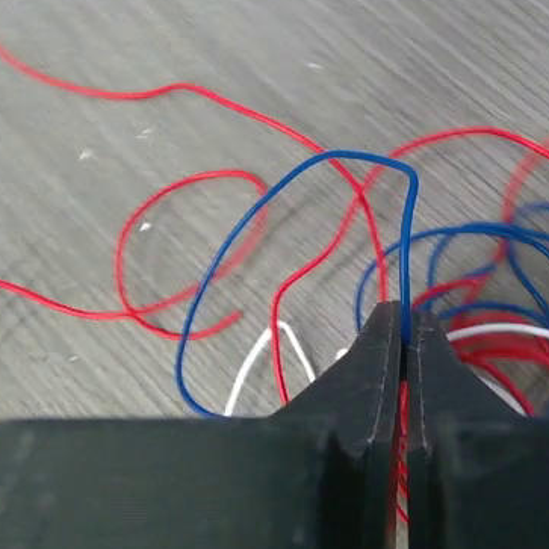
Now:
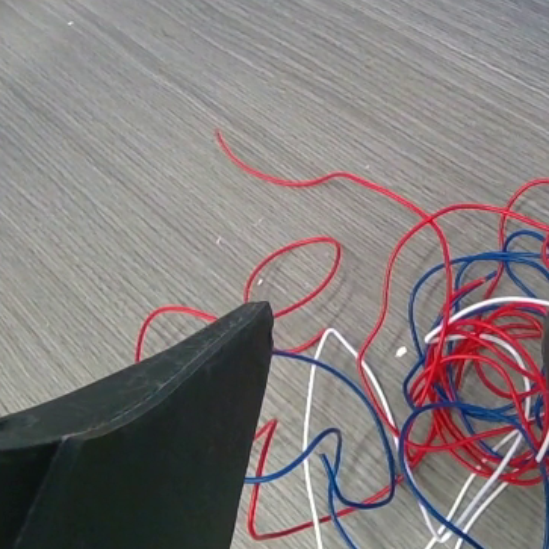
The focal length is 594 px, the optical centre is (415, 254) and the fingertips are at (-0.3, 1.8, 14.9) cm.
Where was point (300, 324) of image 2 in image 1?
[204, 301]
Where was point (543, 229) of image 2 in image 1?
out of view
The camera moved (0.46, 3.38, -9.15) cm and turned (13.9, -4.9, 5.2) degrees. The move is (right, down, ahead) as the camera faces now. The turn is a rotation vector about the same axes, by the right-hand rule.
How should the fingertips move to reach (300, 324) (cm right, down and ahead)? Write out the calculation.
Same point in image 1: (204, 301)
Lens distortion: small
With the camera's turn undone = (204, 301) rotated by (-13.9, 4.9, -5.2) degrees = (262, 466)
Parallax in y = 466 - 324 = 142 px
Pixels from centre = 466 - 254 = 212 px
Depth = (focal length · move down - pixels from centre · move ahead) / parallax = (594 · 3.38 - 212 · (-9.15)) / 142 = (2007.72 - (-1939.8)) / 142 = 3947.52 / 142 = 27.8 cm
Right of the camera = (x - centre x) · depth / focal length = (300 - 415) · 27.8 / 594 = -5.4 cm
Down from the camera = (y - centre y) · depth / focal length = (324 - 254) · 27.8 / 594 = 3.3 cm
From the fingertips = (right, down, depth) - fingertips = (-5.4, 3.3, 27.8) - (-0.3, 1.8, 14.9) = (-5.1, 1.5, 12.9) cm
Would the fingertips close on that exact spot? no
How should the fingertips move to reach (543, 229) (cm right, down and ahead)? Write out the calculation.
Same point in image 1: out of view, so can't triangulate
Depth ≈ 25.1 cm
Right of the camera = (x - centre x) · depth / focal length = (543 - 415) · 25.1 / 594 = 5.4 cm
Down from the camera = (y - centre y) · depth / focal length = (229 - 254) · 25.1 / 594 = -1.1 cm
From the fingertips = (right, down, depth) - fingertips = (5.4, -1.1, 25.1) - (-0.3, 1.8, 14.9) = (5.7, -2.9, 10.2) cm
Would the fingertips close on that exact spot? no
